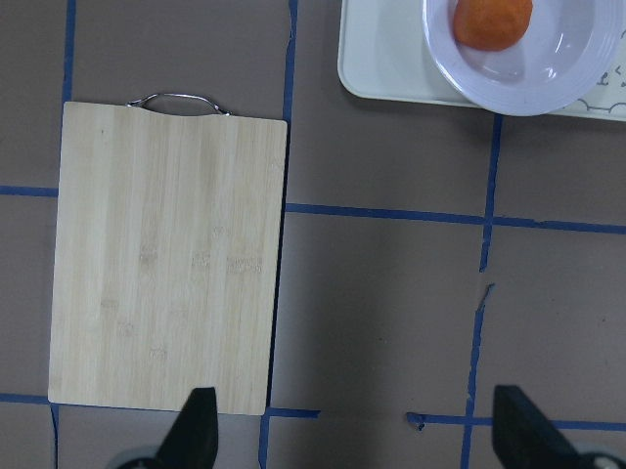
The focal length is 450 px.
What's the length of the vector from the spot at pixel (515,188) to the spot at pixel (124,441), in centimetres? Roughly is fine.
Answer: Around 54cm, point to point.
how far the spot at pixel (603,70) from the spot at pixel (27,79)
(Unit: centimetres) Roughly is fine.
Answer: approx 62cm
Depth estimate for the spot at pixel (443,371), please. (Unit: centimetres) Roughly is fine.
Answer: About 53cm.
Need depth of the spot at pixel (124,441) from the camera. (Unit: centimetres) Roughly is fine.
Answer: 52cm or so.
